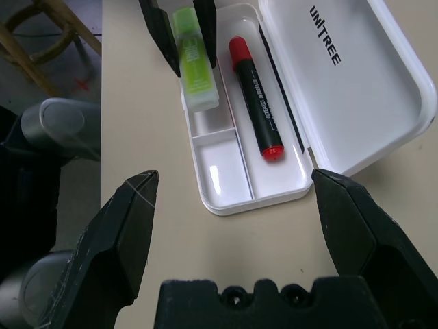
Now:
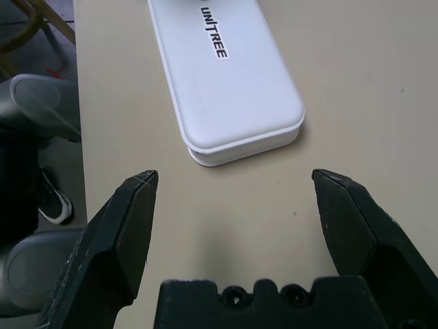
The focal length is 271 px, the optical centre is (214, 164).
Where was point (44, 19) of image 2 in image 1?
[76, 33]
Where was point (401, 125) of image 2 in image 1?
[415, 189]
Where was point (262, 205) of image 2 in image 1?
[268, 262]
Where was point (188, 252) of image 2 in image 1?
hidden
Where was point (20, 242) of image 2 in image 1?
[37, 261]
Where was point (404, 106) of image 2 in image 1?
[419, 168]
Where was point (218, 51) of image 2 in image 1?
moved
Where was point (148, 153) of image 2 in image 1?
[161, 198]
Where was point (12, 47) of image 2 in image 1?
[45, 59]
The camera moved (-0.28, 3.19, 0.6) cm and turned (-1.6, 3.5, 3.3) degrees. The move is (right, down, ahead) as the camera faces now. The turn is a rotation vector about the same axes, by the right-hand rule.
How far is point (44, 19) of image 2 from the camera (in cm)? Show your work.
Same point in image 1: (76, 33)
Lens distortion: small
Corrected for the turn = (76, 33) rotated by (1.6, -3.5, -3.3) degrees = (44, 28)
Parallax in y = 28 - 19 = 9 px, too small to triangulate
Depth by eye ≈ 103.5 cm
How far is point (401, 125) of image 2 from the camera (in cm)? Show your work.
Same point in image 1: (415, 189)
Lens distortion: small
Corrected for the turn = (415, 189) rotated by (1.6, -3.5, -3.3) degrees = (391, 170)
Parallax in y = 170 - 125 = 45 px
Pixels from centre = 170 - 164 = 6 px
Depth = (focal length × move down - pixels from centre × move ahead) / parallax = (271 × 3.19 - 6 × 0.6) / 45 = (864.49 - 3.6) / 45 = 860.89 / 45 = 19.1 cm
